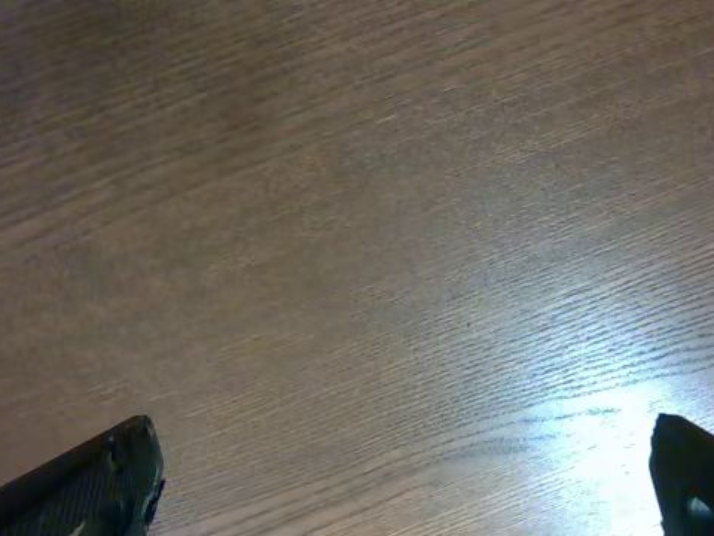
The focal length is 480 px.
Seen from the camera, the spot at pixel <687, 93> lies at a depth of 19.6 centimeters.
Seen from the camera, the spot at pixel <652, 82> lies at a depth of 19.4 centimeters.
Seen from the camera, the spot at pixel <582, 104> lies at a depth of 19.6 centimeters.
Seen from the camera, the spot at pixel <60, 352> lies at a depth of 21.2 centimeters.
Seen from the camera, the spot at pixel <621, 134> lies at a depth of 19.9 centimeters.
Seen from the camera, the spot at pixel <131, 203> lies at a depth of 19.9 centimeters.
